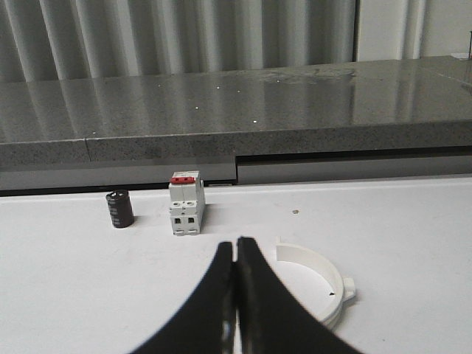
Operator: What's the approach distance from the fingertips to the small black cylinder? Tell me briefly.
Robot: Something like 34.2 centimeters.
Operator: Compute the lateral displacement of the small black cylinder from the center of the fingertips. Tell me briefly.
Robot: Close to 15.9 centimeters left.
